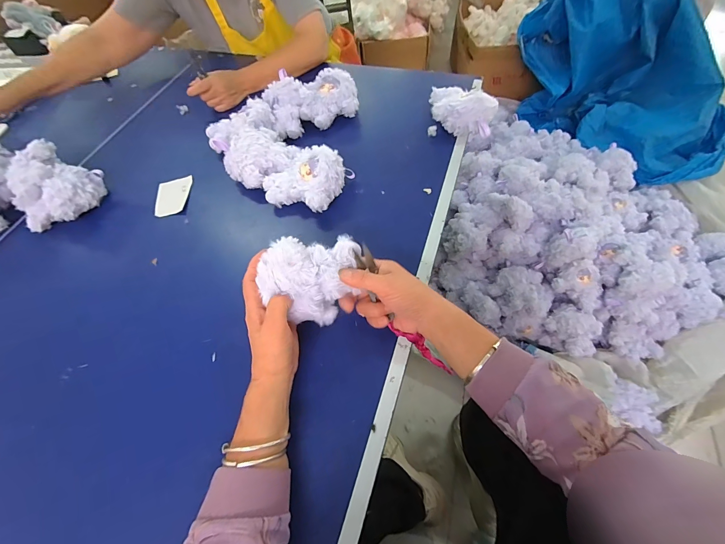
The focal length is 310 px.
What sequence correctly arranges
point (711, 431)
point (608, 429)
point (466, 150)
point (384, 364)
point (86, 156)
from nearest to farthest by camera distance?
point (608, 429) < point (384, 364) < point (86, 156) < point (711, 431) < point (466, 150)

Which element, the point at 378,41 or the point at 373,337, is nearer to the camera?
the point at 373,337

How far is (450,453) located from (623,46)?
142.1cm

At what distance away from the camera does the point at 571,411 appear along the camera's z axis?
0.311 metres

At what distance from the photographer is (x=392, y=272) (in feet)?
1.238

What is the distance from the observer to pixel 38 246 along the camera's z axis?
56.5 centimetres

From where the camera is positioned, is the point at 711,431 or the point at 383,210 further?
the point at 711,431

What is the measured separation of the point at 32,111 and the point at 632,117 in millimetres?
1774

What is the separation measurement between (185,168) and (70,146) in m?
0.273

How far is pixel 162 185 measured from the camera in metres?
0.603

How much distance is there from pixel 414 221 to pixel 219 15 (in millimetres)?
750

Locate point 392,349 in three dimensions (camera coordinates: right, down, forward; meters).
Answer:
(0.040, 0.101, 0.408)

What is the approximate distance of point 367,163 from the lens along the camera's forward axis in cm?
59.1

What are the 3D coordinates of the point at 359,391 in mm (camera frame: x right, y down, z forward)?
(-4, 149, 391)

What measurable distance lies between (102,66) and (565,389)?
111.5 centimetres

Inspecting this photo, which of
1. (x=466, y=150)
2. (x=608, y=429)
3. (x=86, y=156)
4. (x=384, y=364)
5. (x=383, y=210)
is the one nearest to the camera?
(x=608, y=429)

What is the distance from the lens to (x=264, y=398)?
339 millimetres

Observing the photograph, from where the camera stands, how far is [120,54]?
757 millimetres

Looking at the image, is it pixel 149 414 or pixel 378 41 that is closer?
pixel 149 414

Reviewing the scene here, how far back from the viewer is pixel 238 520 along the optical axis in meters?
0.278

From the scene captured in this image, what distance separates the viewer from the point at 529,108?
124.4cm

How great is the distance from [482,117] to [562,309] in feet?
1.774

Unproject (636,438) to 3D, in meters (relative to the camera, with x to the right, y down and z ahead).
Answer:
(0.258, 0.157, 0.295)
